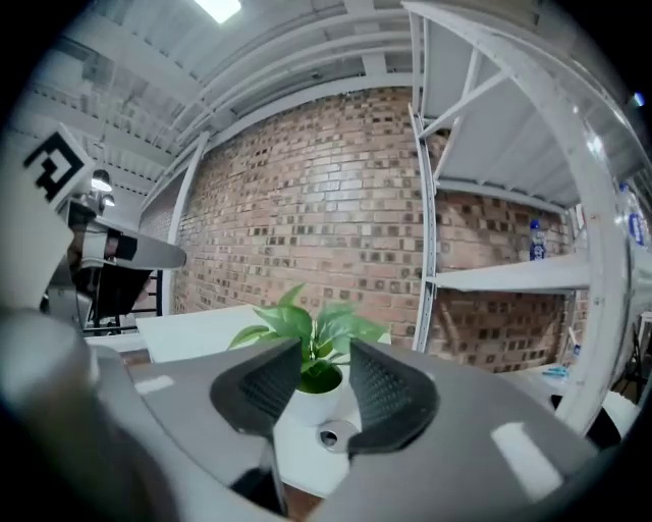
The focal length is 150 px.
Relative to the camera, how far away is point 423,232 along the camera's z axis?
0.60m

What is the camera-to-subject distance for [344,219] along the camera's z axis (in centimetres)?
72.4

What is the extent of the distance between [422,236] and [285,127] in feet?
4.09

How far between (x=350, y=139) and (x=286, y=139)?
503 millimetres

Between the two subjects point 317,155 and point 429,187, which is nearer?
point 429,187

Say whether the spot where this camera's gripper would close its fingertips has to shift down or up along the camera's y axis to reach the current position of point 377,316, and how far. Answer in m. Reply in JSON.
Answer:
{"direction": "down", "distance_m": 0.186}

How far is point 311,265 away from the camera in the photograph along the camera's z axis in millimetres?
758

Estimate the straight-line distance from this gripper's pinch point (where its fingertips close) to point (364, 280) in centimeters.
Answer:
58.3

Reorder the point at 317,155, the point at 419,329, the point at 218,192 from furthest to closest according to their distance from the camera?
1. the point at 218,192
2. the point at 317,155
3. the point at 419,329

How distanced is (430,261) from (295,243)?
634 mm

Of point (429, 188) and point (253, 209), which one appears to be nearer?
point (429, 188)

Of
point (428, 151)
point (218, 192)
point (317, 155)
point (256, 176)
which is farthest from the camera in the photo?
point (218, 192)

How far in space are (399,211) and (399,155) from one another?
32.5 centimetres

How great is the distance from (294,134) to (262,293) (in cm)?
112.0

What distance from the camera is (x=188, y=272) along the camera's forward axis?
1223 mm

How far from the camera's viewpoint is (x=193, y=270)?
1.19m

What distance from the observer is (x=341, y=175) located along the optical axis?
75.5 cm

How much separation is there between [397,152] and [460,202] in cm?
40.3

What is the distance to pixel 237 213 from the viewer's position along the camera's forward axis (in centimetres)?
100.3

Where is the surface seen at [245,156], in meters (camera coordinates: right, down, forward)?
(-0.723, -0.908, 1.081)

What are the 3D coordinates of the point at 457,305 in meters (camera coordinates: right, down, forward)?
(0.539, 0.183, 0.516)

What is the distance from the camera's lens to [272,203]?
0.89 meters

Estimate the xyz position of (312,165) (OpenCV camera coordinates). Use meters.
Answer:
(-0.097, -0.570, 0.826)

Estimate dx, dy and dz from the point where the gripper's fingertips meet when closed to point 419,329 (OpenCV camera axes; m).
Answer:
(0.358, 0.212, 0.410)

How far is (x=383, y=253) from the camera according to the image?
2.127ft

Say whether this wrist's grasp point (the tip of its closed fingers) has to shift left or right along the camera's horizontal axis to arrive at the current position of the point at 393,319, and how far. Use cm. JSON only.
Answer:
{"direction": "right", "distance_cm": 28.5}

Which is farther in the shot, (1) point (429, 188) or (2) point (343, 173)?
(2) point (343, 173)
